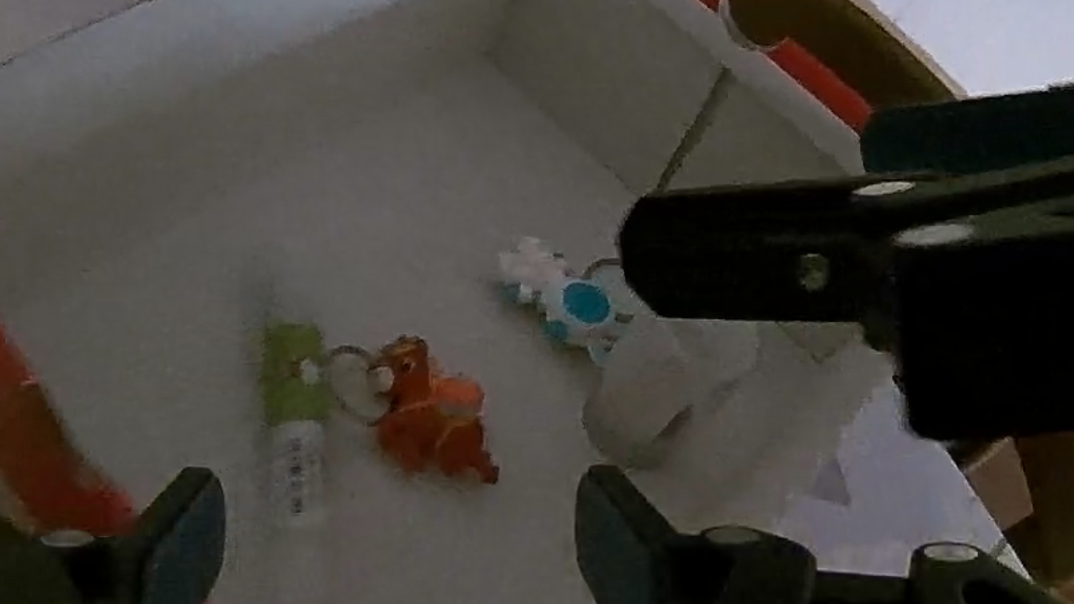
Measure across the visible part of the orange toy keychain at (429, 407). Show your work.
True span ~ 3.9 cm
Edges: (376, 436), (476, 383)
Span in pixels = sqrt((476 - 376)**2 + (436 - 383)**2) = 113 px
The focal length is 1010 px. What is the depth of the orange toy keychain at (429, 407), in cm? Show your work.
Distance = focal length * true span / span in pixels = 1010 * 3.9 / 113 = 34.9 cm
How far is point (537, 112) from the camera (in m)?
0.435
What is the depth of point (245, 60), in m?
0.329
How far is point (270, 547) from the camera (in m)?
0.297
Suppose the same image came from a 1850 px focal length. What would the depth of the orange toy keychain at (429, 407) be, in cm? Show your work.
Distance = focal length * true span / span in pixels = 1850 * 3.9 / 113 = 63.8 cm
